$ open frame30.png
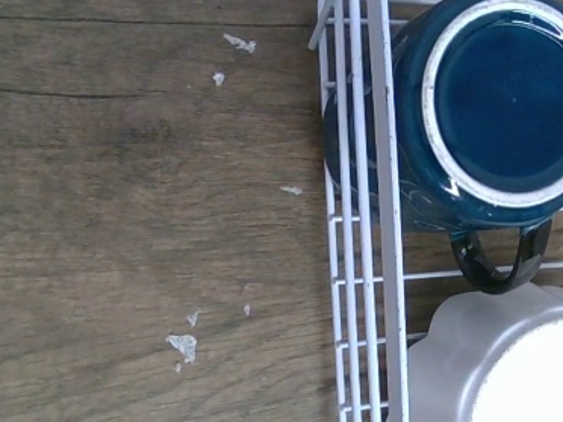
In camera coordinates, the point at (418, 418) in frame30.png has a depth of 0.25 m.
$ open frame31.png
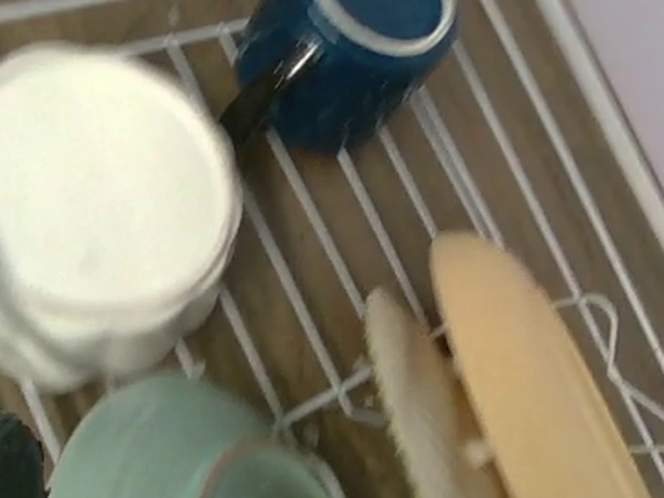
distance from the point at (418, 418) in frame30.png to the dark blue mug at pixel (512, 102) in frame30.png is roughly 0.14 m
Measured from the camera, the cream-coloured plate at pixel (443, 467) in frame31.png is 0.22 m away.
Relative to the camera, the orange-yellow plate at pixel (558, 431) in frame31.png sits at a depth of 0.24 m.
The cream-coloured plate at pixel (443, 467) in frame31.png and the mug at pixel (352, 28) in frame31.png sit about 0.18 m from each other.
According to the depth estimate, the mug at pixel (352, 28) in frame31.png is 0.29 m from the camera.
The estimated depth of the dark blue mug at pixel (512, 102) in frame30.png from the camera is 0.20 m.
